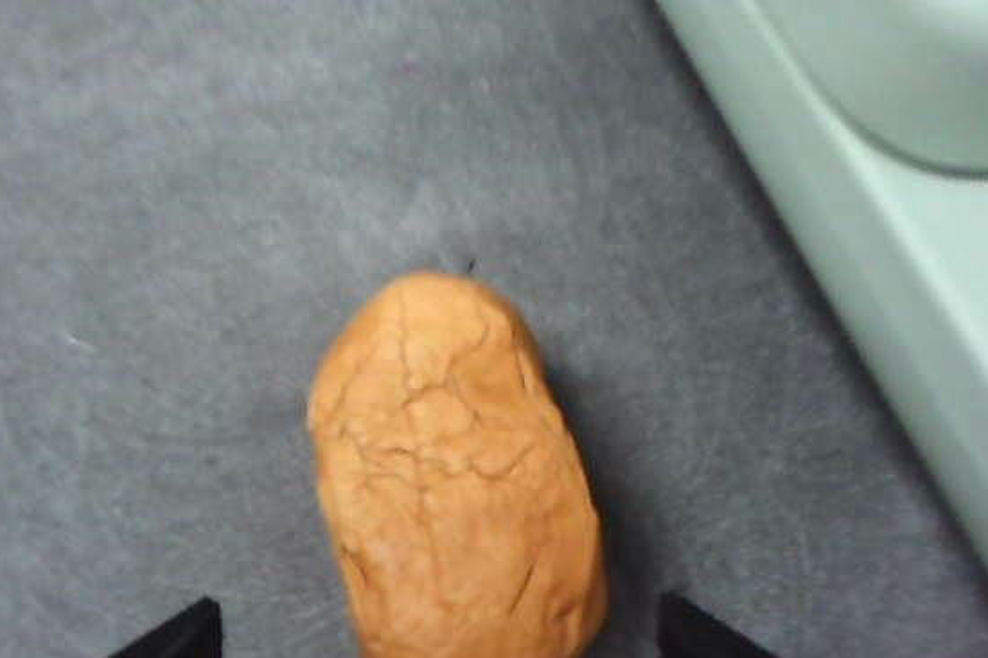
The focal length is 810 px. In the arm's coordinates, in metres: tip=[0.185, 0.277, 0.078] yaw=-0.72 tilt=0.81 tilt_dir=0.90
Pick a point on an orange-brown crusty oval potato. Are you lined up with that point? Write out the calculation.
Orange-brown crusty oval potato: pixel (455, 504)
Spot straight below the gripper: (447, 635)
Offset right in the picture ≈ 0.002 m
Offset up in the picture ≈ 0.022 m
Picture right, in the arm's axes = (cos(yaw), sin(yaw)) = (cos(-0.72), sin(-0.72)) = (0.752, -0.659)
Picture up, in the arm's axes = (-sin(yaw), cos(yaw)) = (0.659, 0.752)
Move = offset right · picture right + offset up · picture up = 0.002 · (0.752, -0.659) + 0.022 · (0.659, 0.752) = (0.016, 0.015) m
New position = tip + move = (0.185, 0.277) + (0.016, 0.015) = (0.201, 0.292) m
Distance to move = √(0.016² + 0.015²) = 0.022 m
Lined up (within 0.02 m)? 0.022 ≥ 0.02, so no
